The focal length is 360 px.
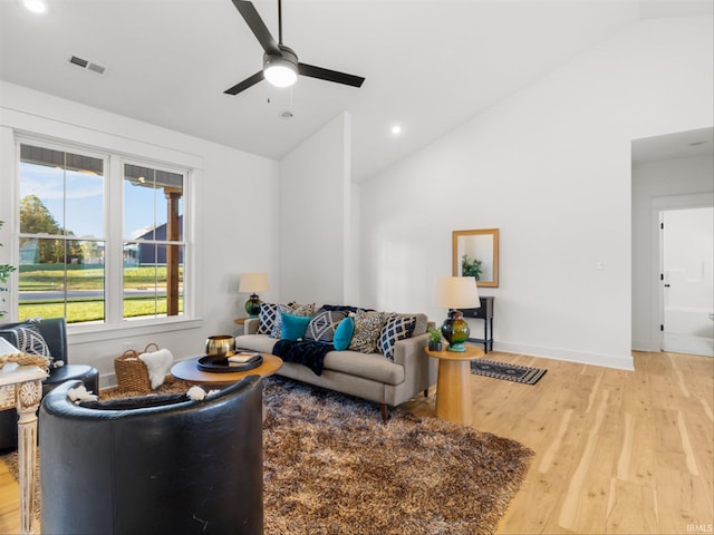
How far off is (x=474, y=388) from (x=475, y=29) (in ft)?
12.4

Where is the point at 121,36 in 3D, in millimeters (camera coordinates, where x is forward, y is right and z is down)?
(2928, -1924, -1887)

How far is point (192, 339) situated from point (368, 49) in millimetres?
3926

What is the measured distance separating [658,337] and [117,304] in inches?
280

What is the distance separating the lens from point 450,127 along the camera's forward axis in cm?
566

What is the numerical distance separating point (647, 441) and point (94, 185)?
5469 mm

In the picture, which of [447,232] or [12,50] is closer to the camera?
[12,50]

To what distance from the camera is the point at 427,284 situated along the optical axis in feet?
19.7

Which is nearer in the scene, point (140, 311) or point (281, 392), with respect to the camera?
point (281, 392)

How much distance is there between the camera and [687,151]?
4.66 meters

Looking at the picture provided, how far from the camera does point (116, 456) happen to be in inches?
32.8

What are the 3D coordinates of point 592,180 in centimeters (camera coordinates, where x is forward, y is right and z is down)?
(461, 303, -112)

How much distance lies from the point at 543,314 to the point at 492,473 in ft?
11.1

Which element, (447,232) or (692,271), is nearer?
(447,232)

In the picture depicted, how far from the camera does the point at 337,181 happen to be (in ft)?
15.4

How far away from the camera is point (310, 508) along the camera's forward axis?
1.84m

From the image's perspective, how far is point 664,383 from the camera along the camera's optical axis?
12.6 feet

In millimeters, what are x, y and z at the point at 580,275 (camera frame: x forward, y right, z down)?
(4691, 2922, 109)

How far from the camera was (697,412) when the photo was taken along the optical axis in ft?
10.1

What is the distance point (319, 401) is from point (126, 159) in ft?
11.1

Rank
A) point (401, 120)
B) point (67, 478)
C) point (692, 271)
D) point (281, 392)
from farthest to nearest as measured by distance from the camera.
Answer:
1. point (692, 271)
2. point (401, 120)
3. point (281, 392)
4. point (67, 478)

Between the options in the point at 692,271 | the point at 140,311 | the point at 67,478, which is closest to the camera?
the point at 67,478

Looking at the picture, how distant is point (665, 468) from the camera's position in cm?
225
